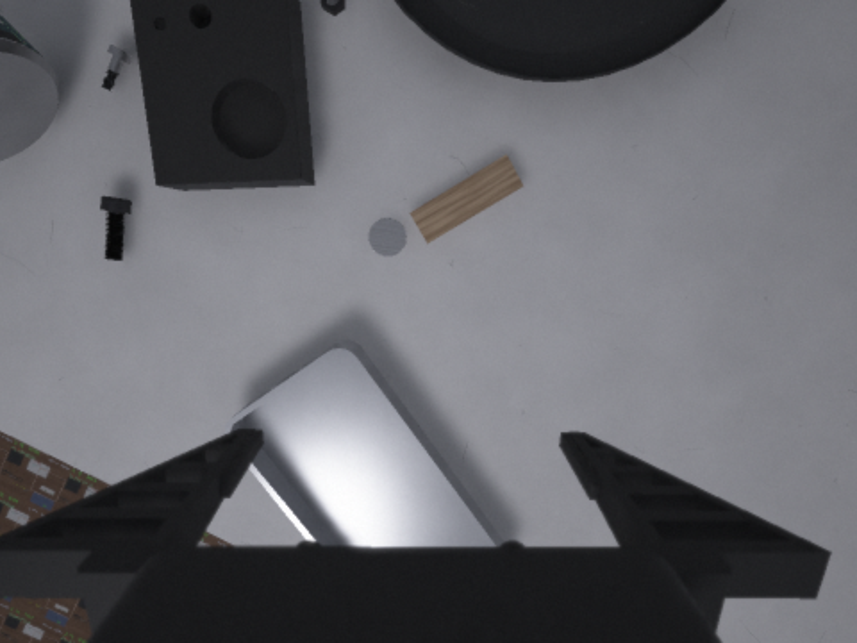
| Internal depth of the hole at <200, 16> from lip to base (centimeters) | 1.3 |
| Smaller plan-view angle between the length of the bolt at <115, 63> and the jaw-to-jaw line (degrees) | 61 |
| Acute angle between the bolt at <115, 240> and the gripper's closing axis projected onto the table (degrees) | 81 |
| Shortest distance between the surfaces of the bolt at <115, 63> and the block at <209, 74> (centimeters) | 1.8 |
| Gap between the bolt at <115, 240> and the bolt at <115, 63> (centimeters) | 6.0 |
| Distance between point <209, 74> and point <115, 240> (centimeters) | 11.6 |
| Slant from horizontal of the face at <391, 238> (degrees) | 0 |
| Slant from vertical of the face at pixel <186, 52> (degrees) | 90 |
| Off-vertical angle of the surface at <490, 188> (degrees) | 90 |
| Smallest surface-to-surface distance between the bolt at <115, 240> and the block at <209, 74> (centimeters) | 3.0 |
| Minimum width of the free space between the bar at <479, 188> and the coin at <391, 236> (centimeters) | 0.8 |
